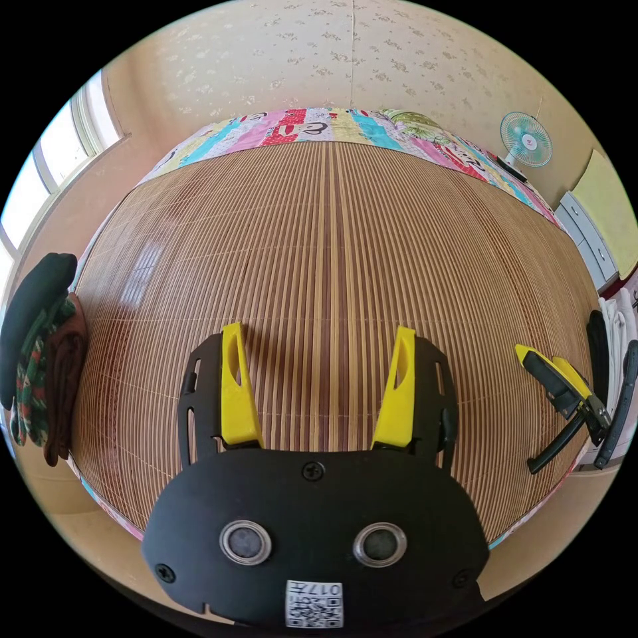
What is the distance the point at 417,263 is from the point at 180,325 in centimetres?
33.4

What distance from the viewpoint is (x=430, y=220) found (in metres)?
0.267

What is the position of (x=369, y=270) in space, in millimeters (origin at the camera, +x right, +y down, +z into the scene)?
(59, -69, 225)

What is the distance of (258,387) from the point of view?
177 mm

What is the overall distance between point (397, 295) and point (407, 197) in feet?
0.799

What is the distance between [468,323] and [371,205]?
244 millimetres

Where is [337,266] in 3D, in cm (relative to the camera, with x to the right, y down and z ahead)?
(2.0, -7.4, 22.8)

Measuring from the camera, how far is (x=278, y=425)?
0.163 meters

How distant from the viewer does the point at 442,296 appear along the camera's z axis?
212 millimetres

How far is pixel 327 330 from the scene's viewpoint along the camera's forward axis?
19.8 cm

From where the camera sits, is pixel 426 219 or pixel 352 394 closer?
pixel 352 394

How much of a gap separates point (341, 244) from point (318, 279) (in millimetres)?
66

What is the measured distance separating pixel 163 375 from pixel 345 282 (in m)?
0.262

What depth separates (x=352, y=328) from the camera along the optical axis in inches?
7.80

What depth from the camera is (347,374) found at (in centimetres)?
18.1

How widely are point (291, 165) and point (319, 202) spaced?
0.636ft

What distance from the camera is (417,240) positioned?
24.7 centimetres

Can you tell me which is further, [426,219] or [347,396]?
[426,219]

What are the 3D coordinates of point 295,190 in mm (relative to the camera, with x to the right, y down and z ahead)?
(-50, -257, 300)

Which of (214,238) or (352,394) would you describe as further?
(214,238)

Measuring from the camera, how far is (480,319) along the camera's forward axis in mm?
200
